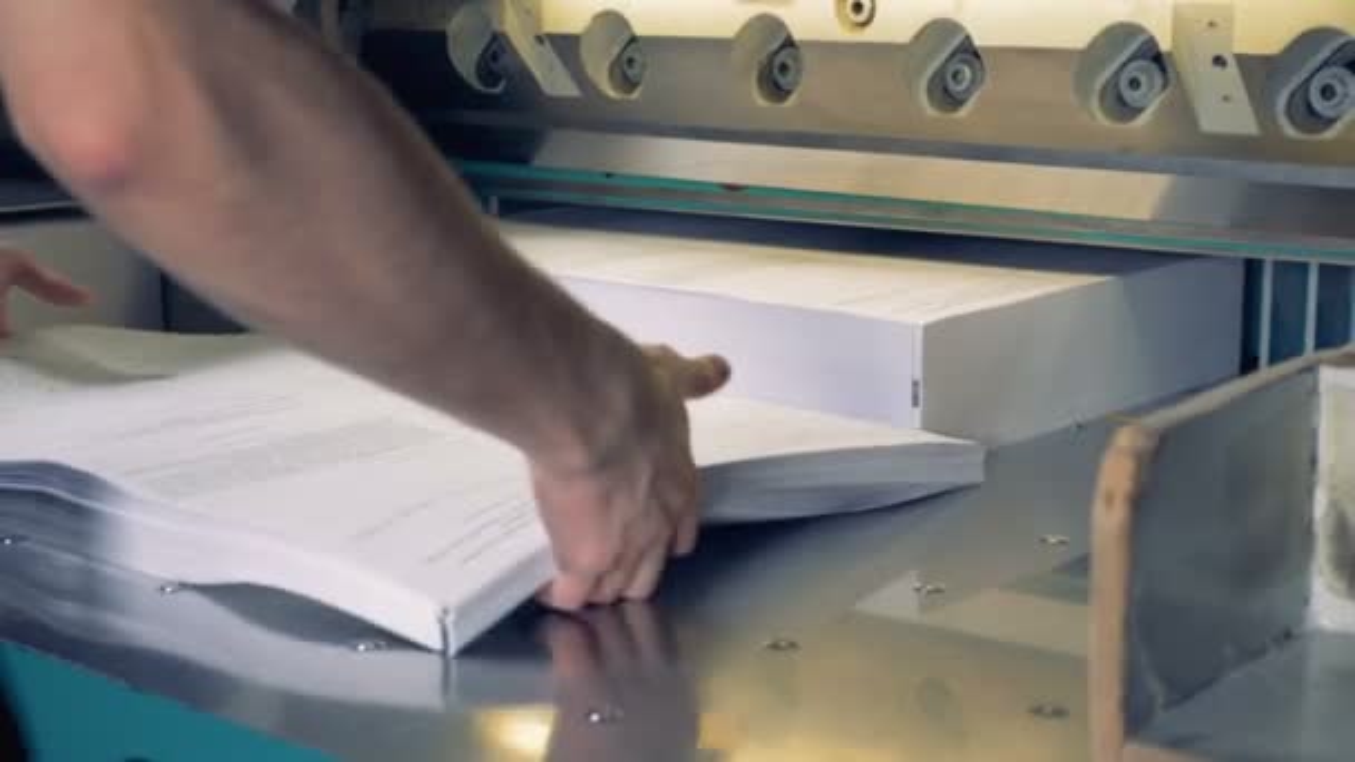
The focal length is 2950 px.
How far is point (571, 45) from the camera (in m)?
1.964
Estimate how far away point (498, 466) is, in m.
1.554
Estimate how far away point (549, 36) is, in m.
1.987
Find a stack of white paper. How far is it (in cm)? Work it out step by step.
Position in the image: (901, 317)
Edge pixels: (507, 230), (1235, 357)
Span in the image = sqrt((1235 - 507)**2 + (357 - 230)**2) = 739 px
Actual span ~ 44.0 cm
Distance = focal length * actual span / span in the image = 2950 * 44.0 / 739 = 175.6 cm
